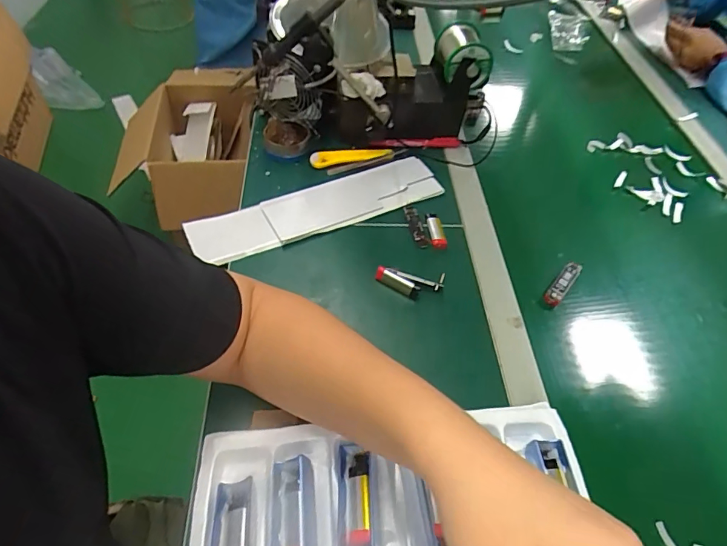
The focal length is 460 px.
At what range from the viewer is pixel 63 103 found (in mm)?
2224

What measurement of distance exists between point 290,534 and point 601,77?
112.2 centimetres

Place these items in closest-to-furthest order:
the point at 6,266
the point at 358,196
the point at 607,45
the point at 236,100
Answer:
1. the point at 6,266
2. the point at 358,196
3. the point at 607,45
4. the point at 236,100

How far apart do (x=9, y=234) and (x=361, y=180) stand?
1.534 feet

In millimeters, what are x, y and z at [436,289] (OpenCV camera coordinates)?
(86, 19, 533)

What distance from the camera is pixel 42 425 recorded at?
257 mm

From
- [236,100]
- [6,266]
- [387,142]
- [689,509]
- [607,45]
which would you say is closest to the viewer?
[6,266]

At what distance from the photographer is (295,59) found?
626 mm

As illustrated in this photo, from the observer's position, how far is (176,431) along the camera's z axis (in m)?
0.761

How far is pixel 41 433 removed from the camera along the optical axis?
0.842ft

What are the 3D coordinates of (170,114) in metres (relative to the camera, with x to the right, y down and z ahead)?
(-0.631, -0.518, 1.504)

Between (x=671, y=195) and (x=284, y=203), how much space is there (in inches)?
23.03

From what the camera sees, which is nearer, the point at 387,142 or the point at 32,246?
the point at 32,246

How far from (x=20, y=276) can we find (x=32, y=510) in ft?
0.447

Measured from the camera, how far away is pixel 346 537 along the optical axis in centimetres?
32.3

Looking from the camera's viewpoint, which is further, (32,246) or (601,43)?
(601,43)

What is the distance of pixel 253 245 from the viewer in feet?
1.848

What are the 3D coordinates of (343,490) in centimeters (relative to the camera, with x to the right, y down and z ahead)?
(-1.5, 16.5, 34.5)

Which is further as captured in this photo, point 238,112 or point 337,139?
point 238,112

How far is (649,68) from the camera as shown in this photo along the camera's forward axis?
100.3cm

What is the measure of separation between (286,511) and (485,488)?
0.186 m

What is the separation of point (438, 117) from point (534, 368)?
0.400 meters

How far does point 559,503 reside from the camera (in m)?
0.206
